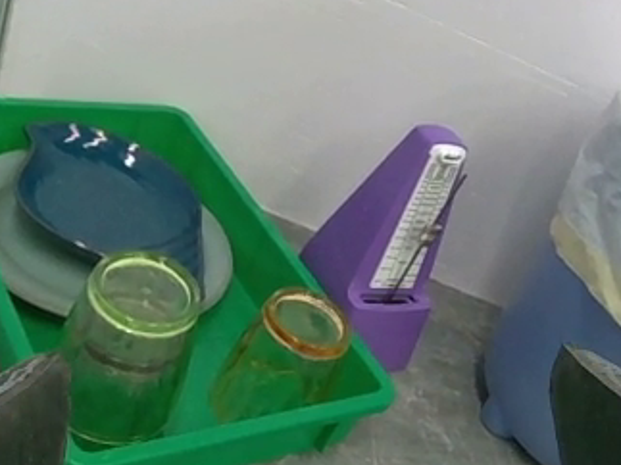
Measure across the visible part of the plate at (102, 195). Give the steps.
Real size ≈ 14.7 cm
Opposite edges: (18, 182), (201, 208)
Size in the image = √((201 - 18)² + (208 - 182)²) = 185 px
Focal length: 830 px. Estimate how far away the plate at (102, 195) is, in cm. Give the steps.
Distance = focal length · real size / size in the image = 830 · 14.7 / 185 = 66.0 cm
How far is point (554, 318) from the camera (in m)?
0.634
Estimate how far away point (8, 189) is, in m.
0.649
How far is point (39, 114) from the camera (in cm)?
69.2
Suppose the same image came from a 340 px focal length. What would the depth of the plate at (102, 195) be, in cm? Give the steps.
Distance = focal length · real size / size in the image = 340 · 14.7 / 185 = 27.0 cm
